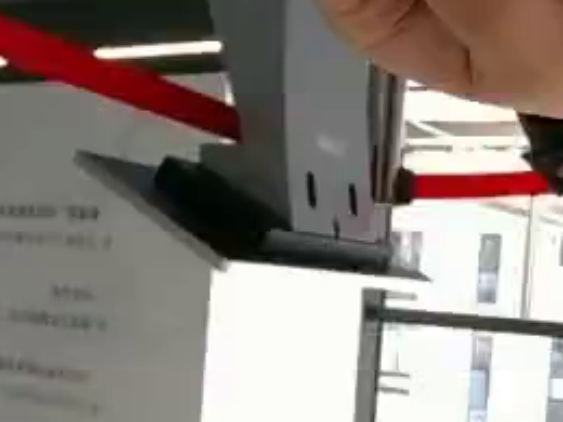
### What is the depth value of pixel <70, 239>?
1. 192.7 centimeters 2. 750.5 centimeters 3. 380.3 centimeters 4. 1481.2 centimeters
3

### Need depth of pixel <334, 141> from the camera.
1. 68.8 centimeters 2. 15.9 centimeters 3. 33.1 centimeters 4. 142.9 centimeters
4

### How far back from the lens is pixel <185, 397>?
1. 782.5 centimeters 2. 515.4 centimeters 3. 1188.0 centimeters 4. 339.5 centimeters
4

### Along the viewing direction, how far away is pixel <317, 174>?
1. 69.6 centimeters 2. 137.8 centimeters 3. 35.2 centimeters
2

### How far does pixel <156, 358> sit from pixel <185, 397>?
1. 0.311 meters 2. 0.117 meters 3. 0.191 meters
3

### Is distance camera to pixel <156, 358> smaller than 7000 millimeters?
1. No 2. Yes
2

